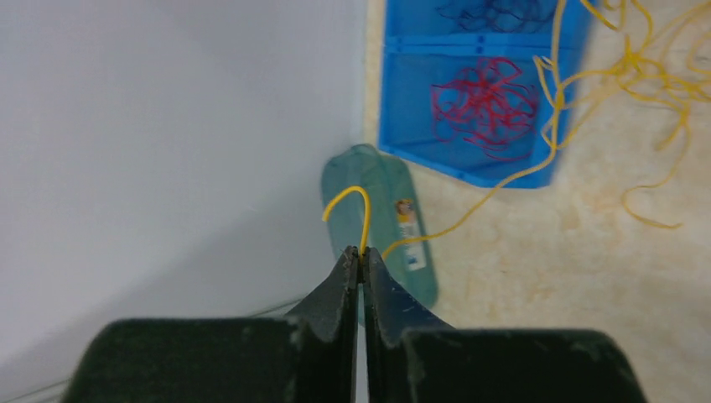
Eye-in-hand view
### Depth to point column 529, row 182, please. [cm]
43.6

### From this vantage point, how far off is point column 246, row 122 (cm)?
68.5

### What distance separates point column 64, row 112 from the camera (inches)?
20.9

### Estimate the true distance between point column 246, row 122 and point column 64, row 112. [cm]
27.1

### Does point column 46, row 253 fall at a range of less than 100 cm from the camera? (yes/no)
Yes.

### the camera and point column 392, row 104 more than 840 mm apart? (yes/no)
No.

